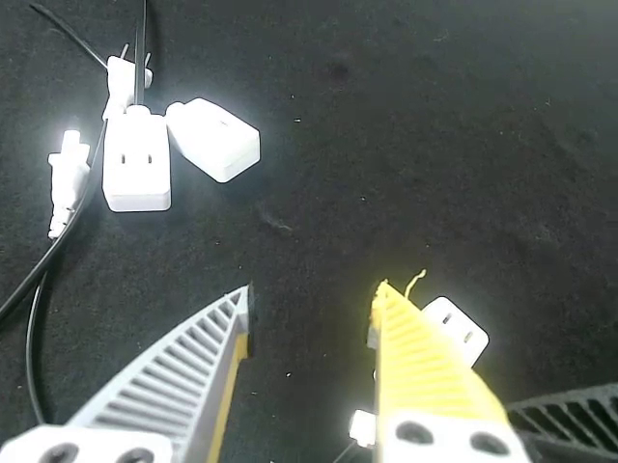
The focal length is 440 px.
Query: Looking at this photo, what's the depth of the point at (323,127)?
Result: 28.2 centimeters
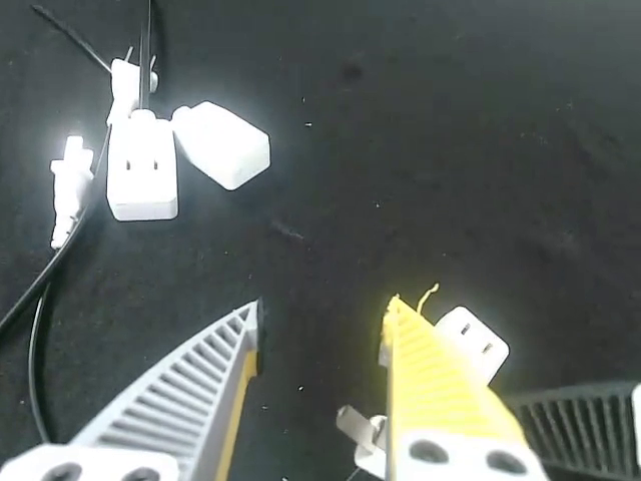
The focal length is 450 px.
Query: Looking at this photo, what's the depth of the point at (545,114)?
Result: 32.5 centimeters
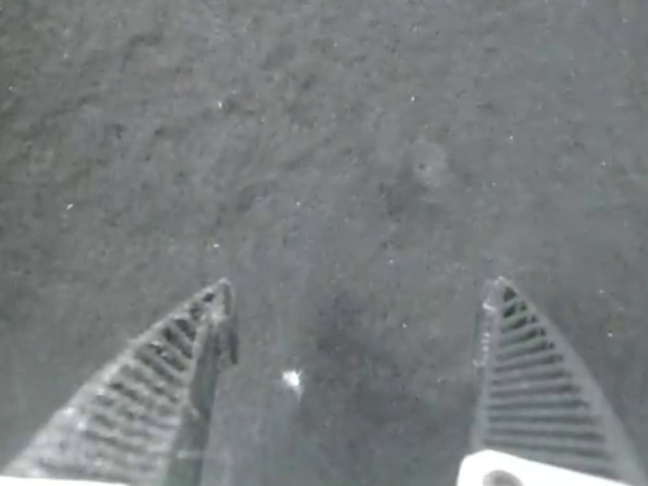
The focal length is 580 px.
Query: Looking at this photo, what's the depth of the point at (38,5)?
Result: 17.0 centimeters
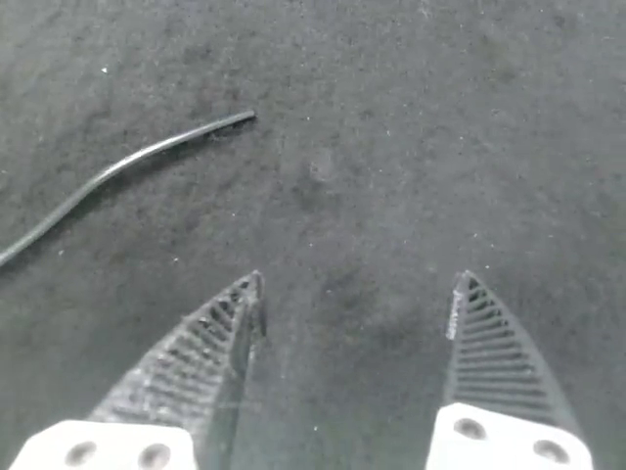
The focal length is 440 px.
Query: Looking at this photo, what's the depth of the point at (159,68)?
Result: 18.2 centimeters
